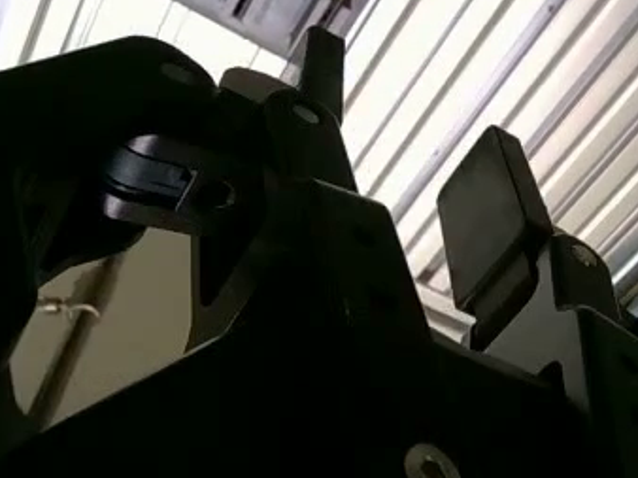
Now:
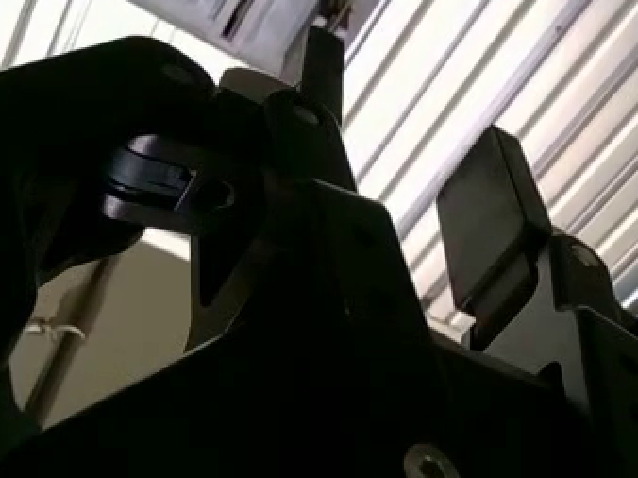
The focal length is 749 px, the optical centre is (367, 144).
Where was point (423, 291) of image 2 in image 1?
[421, 271]
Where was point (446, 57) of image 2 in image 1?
[445, 35]
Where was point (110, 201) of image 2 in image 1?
on the gripper
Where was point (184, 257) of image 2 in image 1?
hidden
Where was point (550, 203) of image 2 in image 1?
[546, 175]
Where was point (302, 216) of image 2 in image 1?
on the gripper
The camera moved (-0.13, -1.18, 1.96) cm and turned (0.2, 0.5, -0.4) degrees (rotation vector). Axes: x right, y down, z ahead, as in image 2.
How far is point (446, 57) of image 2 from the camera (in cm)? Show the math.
Same point in image 1: (445, 35)
Lens distortion: small
With the camera's turn undone = (445, 35) rotated by (-0.2, -0.5, 0.4) degrees = (439, 38)
Disparity in y = 38 - 57 = -19 px
Pixels from centre = 38 - 144 = -106 px
Depth = (focal length · move down - pixels from centre · move ahead) / disparity = (749 · (-1.18) - (-106) · 1.96) / (-19) = (-883.82 - (-207.76)) / (-19) = -676.06 / (-19) = 35.6 cm
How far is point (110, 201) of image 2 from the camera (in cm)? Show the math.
Same point in image 1: it moves with the camera, so can't triangulate
Estimated depth ≈ 10.3 cm
